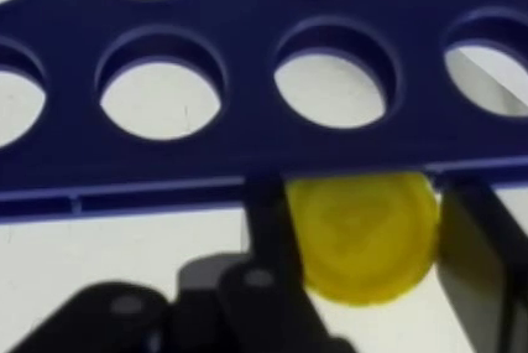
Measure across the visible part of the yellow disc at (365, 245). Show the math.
True size: about 2.4 cm
Edges: (361, 174), (369, 307)
Size in pixels = sqrt((369 - 361)^2 + (307 - 174)^2) = 133 px
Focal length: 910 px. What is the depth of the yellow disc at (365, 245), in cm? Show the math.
Depth = focal length * true size / size in pixels = 910 * 2.4 / 133 = 16.4 cm
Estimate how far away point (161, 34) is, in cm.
17.7
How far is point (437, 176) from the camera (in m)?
0.166
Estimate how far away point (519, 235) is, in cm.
13.9
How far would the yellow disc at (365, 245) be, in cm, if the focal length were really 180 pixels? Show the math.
Depth = focal length * true size / size in pixels = 180 * 2.4 / 133 = 3.2 cm
